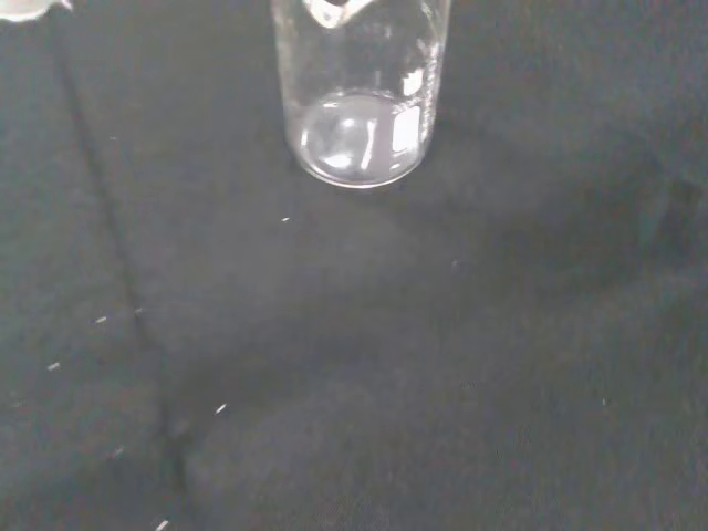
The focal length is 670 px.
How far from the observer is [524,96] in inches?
12.79

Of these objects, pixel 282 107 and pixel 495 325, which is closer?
pixel 495 325

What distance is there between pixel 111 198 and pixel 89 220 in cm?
1.3

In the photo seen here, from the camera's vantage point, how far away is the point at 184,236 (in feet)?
0.901

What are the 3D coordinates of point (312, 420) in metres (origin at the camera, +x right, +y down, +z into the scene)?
(-0.015, 0.053, 0.232)

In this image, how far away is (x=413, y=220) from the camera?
0.924 feet

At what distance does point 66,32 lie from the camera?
344mm

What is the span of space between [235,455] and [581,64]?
0.821 ft

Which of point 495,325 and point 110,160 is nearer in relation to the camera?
point 495,325

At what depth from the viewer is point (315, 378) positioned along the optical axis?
24.1 cm

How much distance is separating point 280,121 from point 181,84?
5.3cm

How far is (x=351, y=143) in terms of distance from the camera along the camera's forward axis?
274 mm

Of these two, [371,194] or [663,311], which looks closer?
[663,311]

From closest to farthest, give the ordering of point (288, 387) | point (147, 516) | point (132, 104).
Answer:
point (147, 516), point (288, 387), point (132, 104)

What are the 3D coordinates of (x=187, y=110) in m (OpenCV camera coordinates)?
(-0.079, -0.073, 0.315)

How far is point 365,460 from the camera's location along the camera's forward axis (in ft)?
0.737

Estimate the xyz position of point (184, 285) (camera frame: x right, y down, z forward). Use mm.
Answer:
(-67, 8, 261)

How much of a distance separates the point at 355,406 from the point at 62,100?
203 millimetres

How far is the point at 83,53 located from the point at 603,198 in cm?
25.5

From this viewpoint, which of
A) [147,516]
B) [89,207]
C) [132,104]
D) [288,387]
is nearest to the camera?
[147,516]

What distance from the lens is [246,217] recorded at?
0.281m

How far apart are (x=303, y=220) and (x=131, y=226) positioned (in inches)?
2.75

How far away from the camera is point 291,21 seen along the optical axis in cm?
24.2
